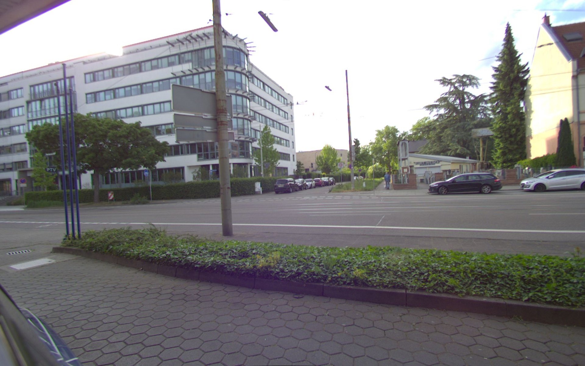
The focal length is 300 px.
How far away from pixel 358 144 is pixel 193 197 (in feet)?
70.0

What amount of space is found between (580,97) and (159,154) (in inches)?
1569

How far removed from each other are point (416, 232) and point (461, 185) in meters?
16.4

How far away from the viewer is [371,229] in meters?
9.94

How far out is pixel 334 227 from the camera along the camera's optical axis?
1073cm

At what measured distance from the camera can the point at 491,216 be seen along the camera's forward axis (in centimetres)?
1089

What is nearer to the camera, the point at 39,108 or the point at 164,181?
the point at 164,181

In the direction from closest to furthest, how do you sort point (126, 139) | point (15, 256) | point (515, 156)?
point (15, 256)
point (126, 139)
point (515, 156)

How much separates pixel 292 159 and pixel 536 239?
6539 cm

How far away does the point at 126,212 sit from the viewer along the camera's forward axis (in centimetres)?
2202

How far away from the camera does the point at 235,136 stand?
9.87m

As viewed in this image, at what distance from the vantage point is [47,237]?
1179 centimetres

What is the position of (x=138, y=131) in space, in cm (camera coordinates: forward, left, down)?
(3122, 1539, -505)

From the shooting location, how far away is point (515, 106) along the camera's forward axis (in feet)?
122

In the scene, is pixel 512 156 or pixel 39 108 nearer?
pixel 512 156

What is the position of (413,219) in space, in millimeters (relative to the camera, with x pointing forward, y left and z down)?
(11225, -4613, 1351)

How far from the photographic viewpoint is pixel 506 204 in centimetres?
1396

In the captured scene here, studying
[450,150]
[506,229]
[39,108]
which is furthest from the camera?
[450,150]

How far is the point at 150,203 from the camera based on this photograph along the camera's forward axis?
3103 cm

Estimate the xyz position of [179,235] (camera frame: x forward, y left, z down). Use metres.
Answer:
(10.21, 3.63, 1.76)

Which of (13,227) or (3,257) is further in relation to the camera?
(13,227)

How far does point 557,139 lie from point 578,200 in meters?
21.3

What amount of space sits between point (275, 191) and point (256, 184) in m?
2.29
